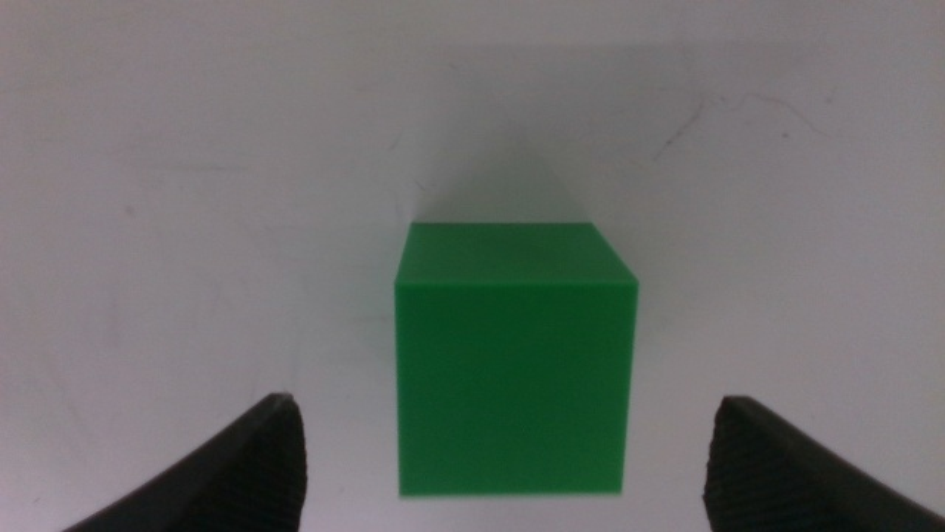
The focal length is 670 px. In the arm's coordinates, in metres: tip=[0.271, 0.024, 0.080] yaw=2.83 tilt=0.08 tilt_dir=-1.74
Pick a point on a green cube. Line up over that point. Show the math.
Green cube: at (514, 355)
Going straight down, the gripper lands at: (505, 391)
Gap right in the picture: about 0.003 m
Gap up in the picture: about 0.008 m
Picture right, in the arm's axes = (cos(yaw), sin(yaw)) = (cos(2.83), sin(2.83)) = (-0.952, 0.307)
Picture up, in the arm's axes = (-sin(yaw), cos(yaw)) = (-0.307, -0.952)
Move = gap right * picture right + gap up * picture up = 0.003 * (-0.952, 0.307) + 0.008 * (-0.307, -0.952) = (-0.005, -0.007) m
Target = tip + move = (0.271, 0.024) + (-0.005, -0.007) = (0.266, 0.017) m
Distance to move = sqrt((-0.005)^2 + (-0.007)^2) = 0.009 m
Lined up to begin with (within 0.02 m)? 0.009 < 0.02, so yes
